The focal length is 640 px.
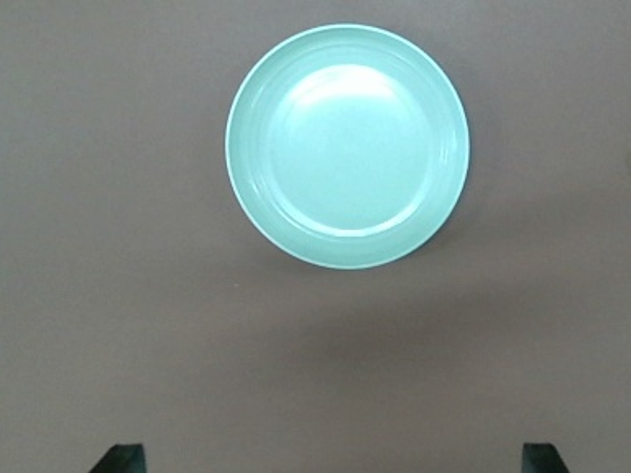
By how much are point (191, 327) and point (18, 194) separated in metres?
0.191

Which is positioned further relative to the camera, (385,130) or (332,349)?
(332,349)

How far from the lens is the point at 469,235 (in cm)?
54.1

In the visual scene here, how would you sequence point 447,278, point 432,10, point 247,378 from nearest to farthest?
1. point 432,10
2. point 447,278
3. point 247,378

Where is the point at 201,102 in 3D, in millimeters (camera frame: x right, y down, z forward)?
(-96, -114, 547)

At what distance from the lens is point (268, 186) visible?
1.777 feet

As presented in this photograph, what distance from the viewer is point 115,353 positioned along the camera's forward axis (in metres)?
0.603

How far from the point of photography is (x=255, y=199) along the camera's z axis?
53.7 cm

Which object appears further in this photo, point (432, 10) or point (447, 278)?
point (447, 278)

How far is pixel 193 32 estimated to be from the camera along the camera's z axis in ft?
1.757

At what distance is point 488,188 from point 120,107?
32.1cm

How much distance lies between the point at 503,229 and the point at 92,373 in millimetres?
395

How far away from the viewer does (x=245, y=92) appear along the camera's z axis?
518 mm

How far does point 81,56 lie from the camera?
1.809 feet

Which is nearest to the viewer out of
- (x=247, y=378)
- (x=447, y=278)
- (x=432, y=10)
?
(x=432, y=10)

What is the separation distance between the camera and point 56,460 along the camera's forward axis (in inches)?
24.91

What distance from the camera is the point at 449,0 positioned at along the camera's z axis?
0.505m

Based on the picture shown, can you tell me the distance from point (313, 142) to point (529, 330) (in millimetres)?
252

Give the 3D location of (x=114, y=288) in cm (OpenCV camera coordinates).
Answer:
(-17.9, 4.6, 59.0)

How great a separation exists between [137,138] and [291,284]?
183 millimetres

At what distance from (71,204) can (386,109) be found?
0.289 metres

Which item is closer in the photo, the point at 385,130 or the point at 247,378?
the point at 385,130

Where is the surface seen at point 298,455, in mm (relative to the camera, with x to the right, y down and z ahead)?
(-15, 204, 602)
